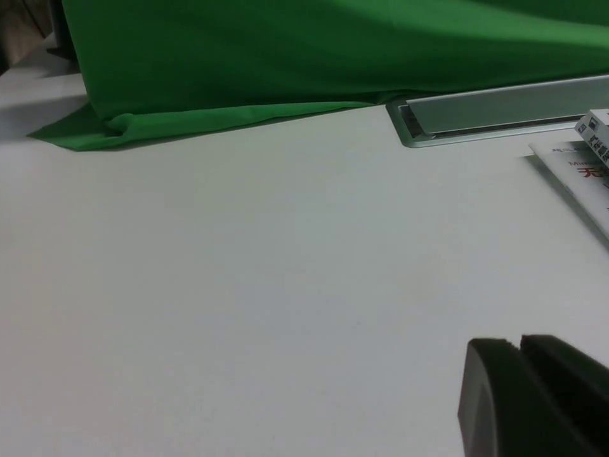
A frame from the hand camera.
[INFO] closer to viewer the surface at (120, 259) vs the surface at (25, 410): The surface at (25, 410).
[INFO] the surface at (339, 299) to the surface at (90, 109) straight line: 48cm.
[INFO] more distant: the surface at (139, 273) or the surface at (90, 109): The surface at (90, 109).
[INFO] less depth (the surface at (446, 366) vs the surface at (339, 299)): The surface at (446, 366).
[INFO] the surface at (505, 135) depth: 52cm.
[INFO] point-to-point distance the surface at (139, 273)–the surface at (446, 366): 23cm.
